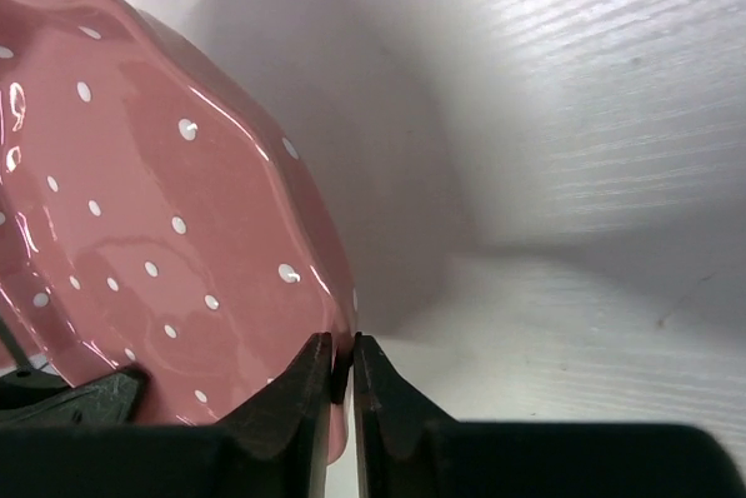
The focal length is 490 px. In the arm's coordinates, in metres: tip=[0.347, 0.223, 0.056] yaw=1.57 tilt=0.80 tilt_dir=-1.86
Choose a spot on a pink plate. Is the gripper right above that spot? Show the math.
Pink plate: at (148, 222)
Where the gripper would land: (439, 270)
Error right in the picture: about -0.079 m
Error up in the picture: about 0.017 m
Picture right, in the arm's axes = (cos(yaw), sin(yaw)) = (cos(1.57), sin(1.57)) = (0.001, 1.000)
Picture up, in the arm's axes = (-sin(yaw), cos(yaw)) = (-1.000, 0.001)
Move = error right * picture right + error up * picture up = -0.079 * (0.001, 1.000) + 0.017 * (-1.000, 0.001) = (-0.017, -0.079) m
Target = tip + move = (0.347, 0.223) + (-0.017, -0.079) = (0.330, 0.144) m
Length of the move = sqrt((-0.017)^2 + (-0.079)^2) = 0.081 m
Lined up (within 0.02 m)? 0.081 >= 0.02, so no
